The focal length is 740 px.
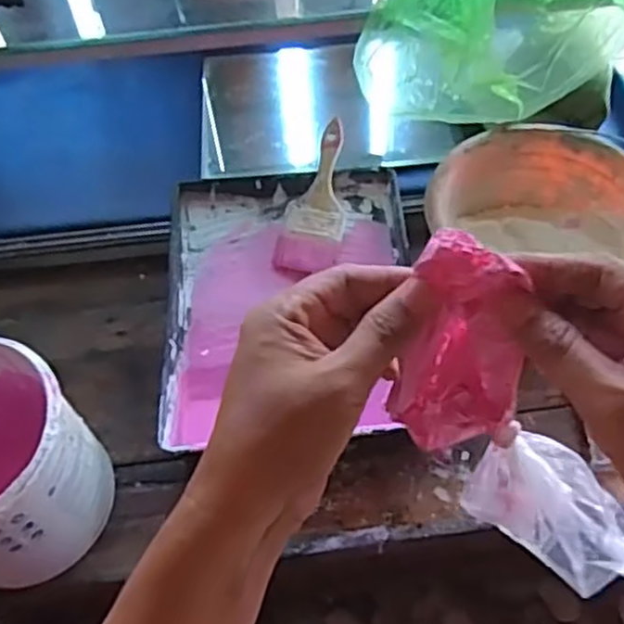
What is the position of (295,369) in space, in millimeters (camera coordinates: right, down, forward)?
(-7, 24, 313)

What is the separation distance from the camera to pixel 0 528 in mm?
634

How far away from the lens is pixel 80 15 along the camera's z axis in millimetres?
1300

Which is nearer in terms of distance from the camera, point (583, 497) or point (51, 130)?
point (583, 497)

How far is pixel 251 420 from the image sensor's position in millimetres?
310

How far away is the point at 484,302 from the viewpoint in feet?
1.101

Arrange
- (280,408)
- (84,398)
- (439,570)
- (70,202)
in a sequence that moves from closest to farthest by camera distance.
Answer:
(280,408)
(84,398)
(70,202)
(439,570)

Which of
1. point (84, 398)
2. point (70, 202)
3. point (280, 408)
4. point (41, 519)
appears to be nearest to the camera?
point (280, 408)

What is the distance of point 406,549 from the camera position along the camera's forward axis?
4.683 feet

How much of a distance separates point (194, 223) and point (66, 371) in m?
0.232

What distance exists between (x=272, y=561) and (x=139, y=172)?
83.9 cm

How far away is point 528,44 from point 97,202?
2.086 feet

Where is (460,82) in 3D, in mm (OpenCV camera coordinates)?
(156, -243, 773)

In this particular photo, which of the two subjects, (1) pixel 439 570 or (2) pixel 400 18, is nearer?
(2) pixel 400 18

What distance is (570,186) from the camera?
88.7 centimetres

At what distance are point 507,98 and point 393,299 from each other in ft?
1.706

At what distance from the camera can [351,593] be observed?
1429mm

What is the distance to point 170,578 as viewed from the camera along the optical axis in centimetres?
31.2

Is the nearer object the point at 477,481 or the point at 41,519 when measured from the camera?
the point at 477,481

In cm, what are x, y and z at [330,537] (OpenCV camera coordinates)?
(1.9, 23.0, 77.3)

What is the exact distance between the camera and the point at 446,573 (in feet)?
4.639

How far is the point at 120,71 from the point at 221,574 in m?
0.967

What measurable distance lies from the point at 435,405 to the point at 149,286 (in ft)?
2.087
